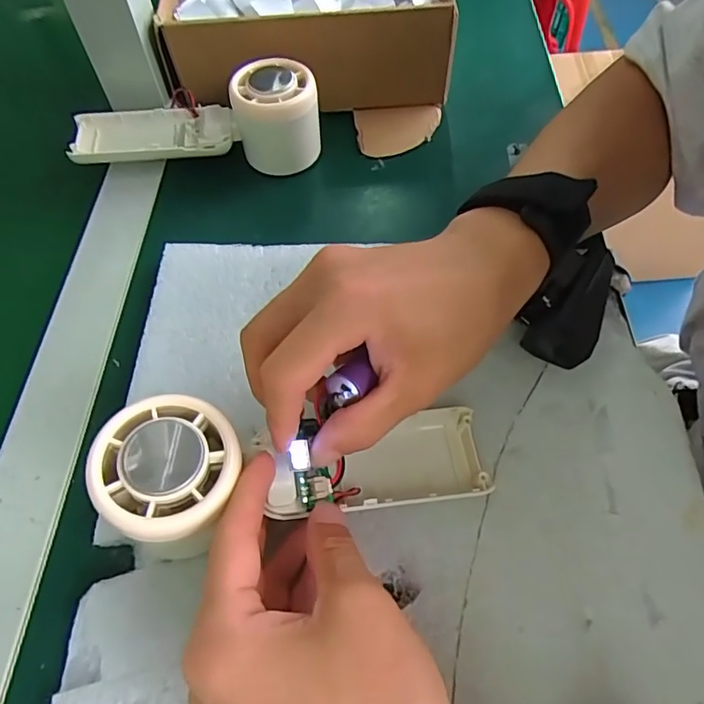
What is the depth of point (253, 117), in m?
0.332
